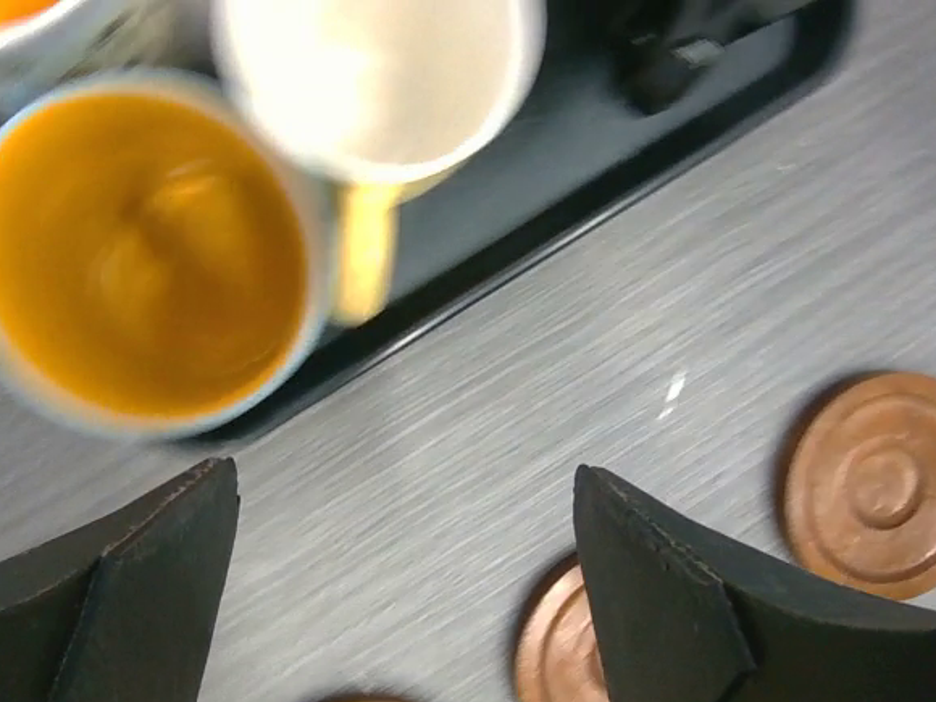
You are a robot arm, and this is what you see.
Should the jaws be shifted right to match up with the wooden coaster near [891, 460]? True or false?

True.

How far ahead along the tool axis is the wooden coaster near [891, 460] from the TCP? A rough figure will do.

Projected onto the approach axis, the distance from the fingertips to the wooden coaster near [891, 460] comes to 10 centimeters.

